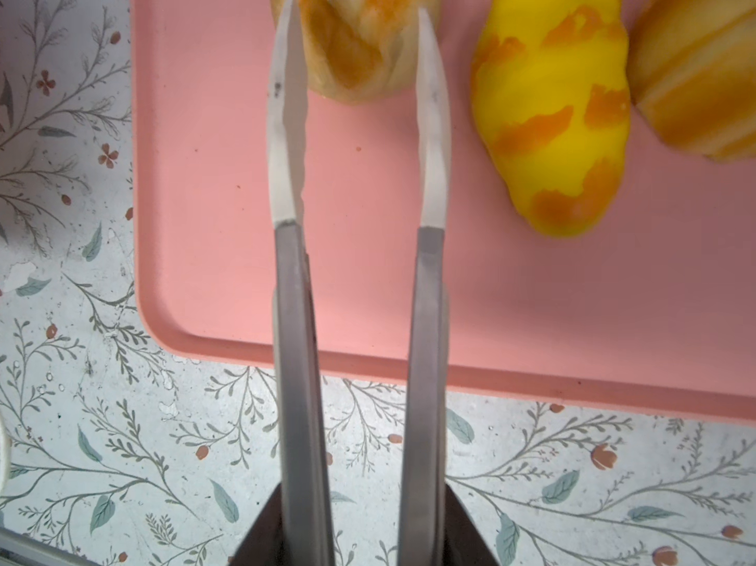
Q: Does the distance from the fingertips to the bread near (359,35), in a straight line, come to more than 30 cm?
A: No.
Q: Compared with the bread near (359,35), which side is the pink tray near (699,310) on in the image, left or right?
A: Right.
Q: The pink tray near (699,310) stays where it is. Does the bread near (359,35) need to move up or down in the image to get there?
A: Down.
